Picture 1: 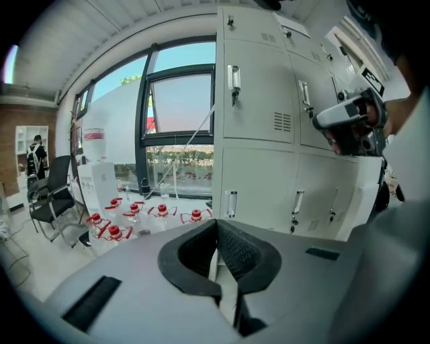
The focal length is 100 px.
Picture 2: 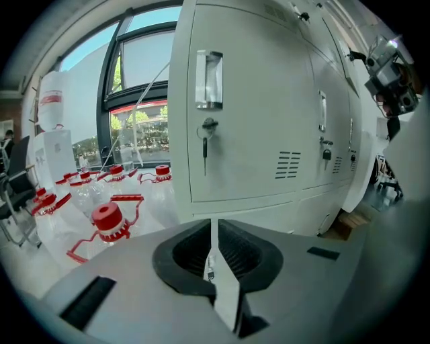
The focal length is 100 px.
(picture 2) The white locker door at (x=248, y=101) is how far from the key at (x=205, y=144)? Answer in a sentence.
That's roughly 11.0 centimeters.
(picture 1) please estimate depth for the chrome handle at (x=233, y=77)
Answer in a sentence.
It's about 28.3 centimeters away.
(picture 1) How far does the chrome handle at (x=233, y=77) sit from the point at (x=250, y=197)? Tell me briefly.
approx 44.8 centimeters
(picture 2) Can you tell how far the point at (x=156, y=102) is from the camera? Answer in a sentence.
I'd say 73.7 centimeters.
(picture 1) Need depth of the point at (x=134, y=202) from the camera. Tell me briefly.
99.7 centimeters or so.
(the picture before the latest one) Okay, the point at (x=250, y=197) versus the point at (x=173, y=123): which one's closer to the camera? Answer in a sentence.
The closer one is the point at (x=250, y=197).
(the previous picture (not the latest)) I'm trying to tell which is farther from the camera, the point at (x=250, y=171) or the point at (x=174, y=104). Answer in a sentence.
The point at (x=174, y=104) is further away.
